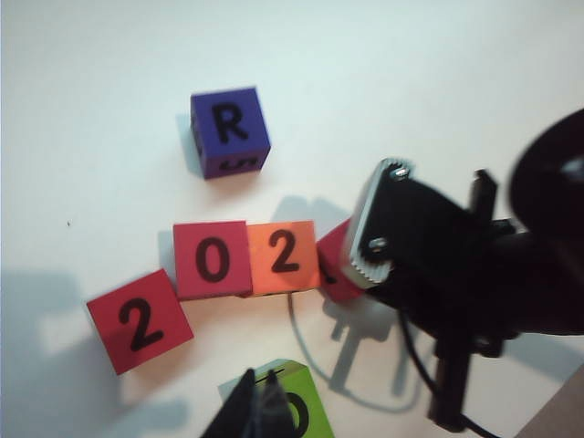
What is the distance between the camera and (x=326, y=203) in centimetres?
37.2

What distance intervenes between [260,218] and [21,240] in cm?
17.8

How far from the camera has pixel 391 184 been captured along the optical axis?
0.744 ft

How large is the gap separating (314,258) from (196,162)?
0.132 metres

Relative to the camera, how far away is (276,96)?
38.2cm

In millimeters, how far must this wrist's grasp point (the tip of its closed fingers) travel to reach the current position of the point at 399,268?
148

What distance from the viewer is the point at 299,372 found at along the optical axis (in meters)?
0.285

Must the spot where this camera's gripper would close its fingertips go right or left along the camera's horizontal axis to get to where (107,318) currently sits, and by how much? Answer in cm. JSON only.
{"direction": "left", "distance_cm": 11.2}

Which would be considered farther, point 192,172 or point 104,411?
point 192,172

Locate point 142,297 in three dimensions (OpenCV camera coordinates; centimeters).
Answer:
(-10.2, 5.0, 27.0)

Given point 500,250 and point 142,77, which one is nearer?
point 500,250

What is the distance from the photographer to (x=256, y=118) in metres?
0.317

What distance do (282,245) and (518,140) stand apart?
301 mm

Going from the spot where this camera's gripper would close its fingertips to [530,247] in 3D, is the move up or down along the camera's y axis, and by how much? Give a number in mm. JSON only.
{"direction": "up", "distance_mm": 23}

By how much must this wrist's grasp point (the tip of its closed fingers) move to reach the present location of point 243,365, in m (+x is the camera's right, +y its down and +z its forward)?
(-0.035, 0.076, 0.230)

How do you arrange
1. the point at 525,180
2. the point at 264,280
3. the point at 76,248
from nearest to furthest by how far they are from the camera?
the point at 525,180, the point at 264,280, the point at 76,248

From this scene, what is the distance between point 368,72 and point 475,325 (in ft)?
0.890

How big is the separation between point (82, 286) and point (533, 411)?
15.75 inches

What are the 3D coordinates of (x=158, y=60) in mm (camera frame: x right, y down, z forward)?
(-122, -138, 360)

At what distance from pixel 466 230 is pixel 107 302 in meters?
0.227

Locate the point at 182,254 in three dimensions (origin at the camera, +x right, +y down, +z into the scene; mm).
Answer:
(-80, 23, 283)

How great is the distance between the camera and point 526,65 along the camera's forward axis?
0.469 m

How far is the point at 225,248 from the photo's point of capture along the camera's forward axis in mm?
291

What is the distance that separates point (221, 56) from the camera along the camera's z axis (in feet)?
1.234

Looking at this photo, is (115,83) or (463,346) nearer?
(463,346)

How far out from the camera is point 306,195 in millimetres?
369

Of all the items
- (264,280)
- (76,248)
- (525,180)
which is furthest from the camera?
(76,248)
